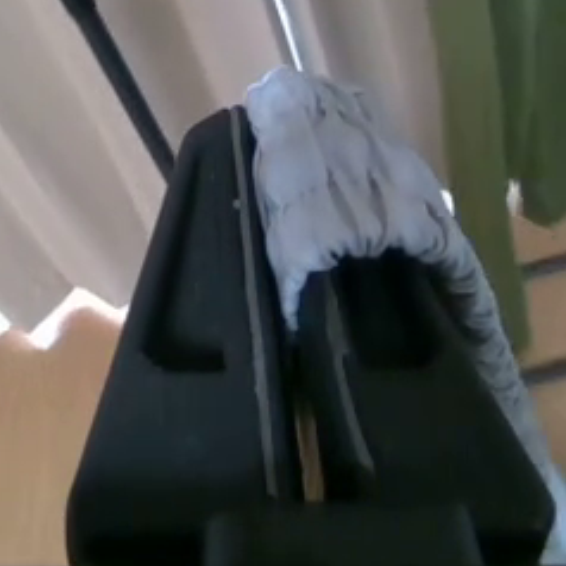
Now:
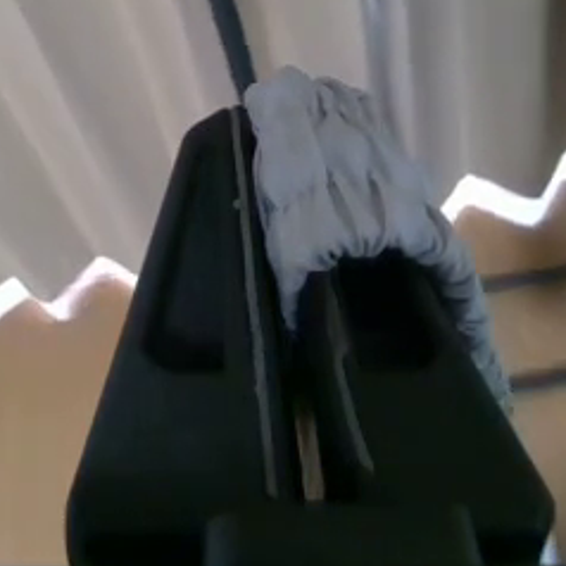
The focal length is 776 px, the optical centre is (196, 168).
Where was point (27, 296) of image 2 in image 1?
[9, 326]
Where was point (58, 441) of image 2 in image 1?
[39, 460]
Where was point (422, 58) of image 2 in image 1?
[349, 75]
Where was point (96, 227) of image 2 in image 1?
[66, 261]
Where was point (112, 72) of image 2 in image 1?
[55, 106]
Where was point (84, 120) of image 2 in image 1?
[34, 152]
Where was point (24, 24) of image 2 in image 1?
out of view
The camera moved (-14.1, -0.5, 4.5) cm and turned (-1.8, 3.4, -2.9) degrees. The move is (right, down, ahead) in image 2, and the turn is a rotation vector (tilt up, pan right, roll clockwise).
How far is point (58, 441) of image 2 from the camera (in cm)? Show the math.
Same point in image 1: (39, 460)
Lens distortion: small
Without the rotation = (39, 460) rotated by (1.8, -3.4, 2.9) degrees = (-22, 427)
Disparity in x = -22 - 58 = -80 px
Pixels from centre = -22 - 196 = -218 px
Depth = (focal length × move right - pixels from centre × move ahead) / disparity = (776 × (-14.1) - (-218) × 4.5) / (-80) = (-10941.6 - (-981)) / (-80) = -9960.6 / (-80) = 124.5 cm
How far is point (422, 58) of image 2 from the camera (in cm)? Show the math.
Same point in image 1: (349, 75)
Lens distortion: small
Without the rotation = (349, 75) rotated by (1.8, -3.4, 2.9) degrees = (307, 58)
Disparity in x = 307 - 422 = -115 px
Pixels from centre = 307 - 196 = 111 px
Depth = (focal length × move right - pixels from centre × move ahead) / disparity = (776 × (-14.1) - 111 × 4.5) / (-115) = (-10941.6 - 499.5) / (-115) = -11441.1 / (-115) = 99.5 cm
